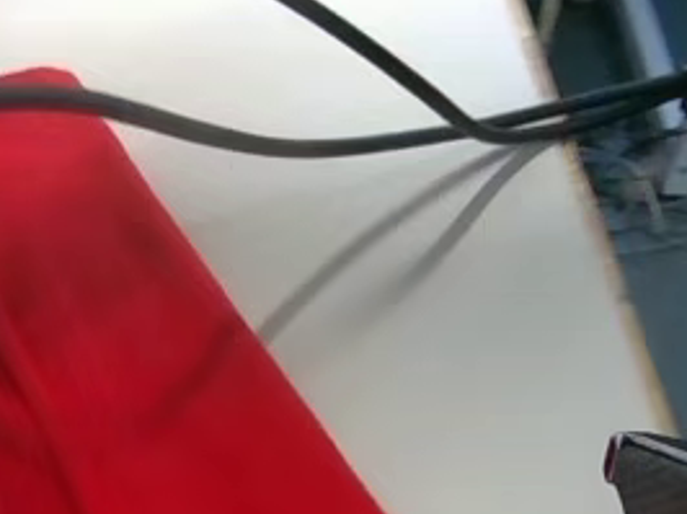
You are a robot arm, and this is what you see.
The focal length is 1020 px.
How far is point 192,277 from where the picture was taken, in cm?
roughly 29.3 centimetres
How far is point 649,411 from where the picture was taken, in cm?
roughly 26.0 centimetres
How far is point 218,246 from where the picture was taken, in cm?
roughly 30.5 centimetres
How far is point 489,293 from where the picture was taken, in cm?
roughly 29.3 centimetres
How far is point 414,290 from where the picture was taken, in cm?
roughly 29.3 centimetres
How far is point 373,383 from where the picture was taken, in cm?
roughly 26.4 centimetres
